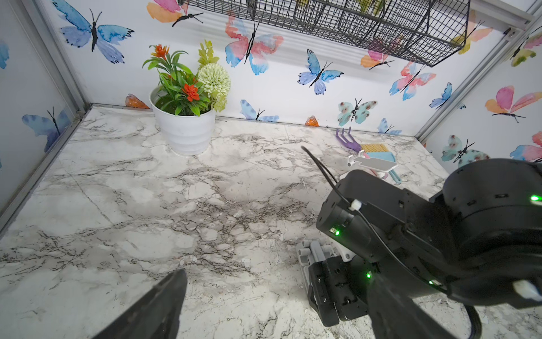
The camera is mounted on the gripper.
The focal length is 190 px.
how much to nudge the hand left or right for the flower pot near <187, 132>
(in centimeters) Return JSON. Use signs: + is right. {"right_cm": -17.7}
